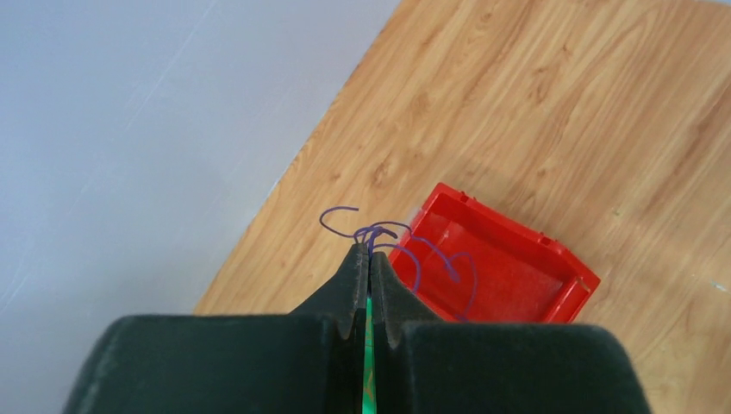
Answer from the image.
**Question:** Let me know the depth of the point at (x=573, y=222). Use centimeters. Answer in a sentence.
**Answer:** The estimated depth of the point at (x=573, y=222) from the camera is 41 cm.

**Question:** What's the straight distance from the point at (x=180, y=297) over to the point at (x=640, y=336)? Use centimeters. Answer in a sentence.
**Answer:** Measured point to point, the point at (x=180, y=297) and the point at (x=640, y=336) are 59 cm apart.

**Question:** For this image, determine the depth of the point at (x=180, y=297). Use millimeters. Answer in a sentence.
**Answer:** The distance from the camera to the point at (x=180, y=297) is 563 mm.

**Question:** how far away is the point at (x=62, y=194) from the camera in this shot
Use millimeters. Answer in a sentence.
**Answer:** The camera is separated from the point at (x=62, y=194) by 381 mm.

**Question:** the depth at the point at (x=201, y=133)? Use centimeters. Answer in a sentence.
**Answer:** The point at (x=201, y=133) appears at a camera distance of 46 cm.

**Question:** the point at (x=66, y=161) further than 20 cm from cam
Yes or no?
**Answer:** Yes

